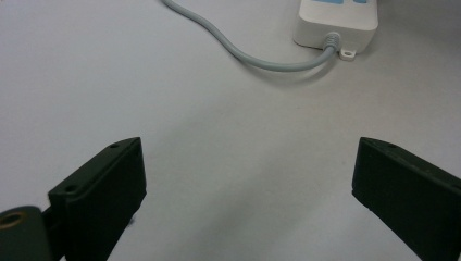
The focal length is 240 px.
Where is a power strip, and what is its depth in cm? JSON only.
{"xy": [346, 17], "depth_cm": 21.5}
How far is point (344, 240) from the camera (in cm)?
14.5
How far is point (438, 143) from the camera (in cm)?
17.8
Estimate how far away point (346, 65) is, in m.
0.223
